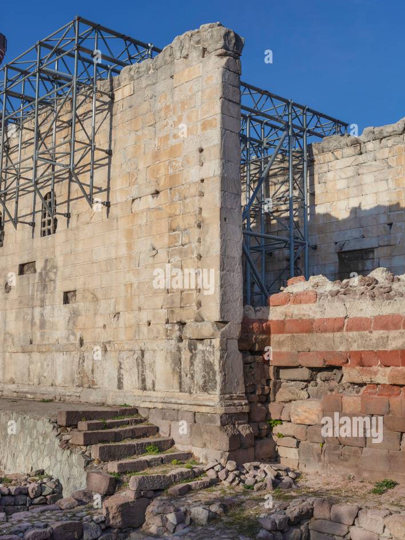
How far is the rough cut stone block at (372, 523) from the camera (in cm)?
718.8
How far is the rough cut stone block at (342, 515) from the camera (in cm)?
741.8
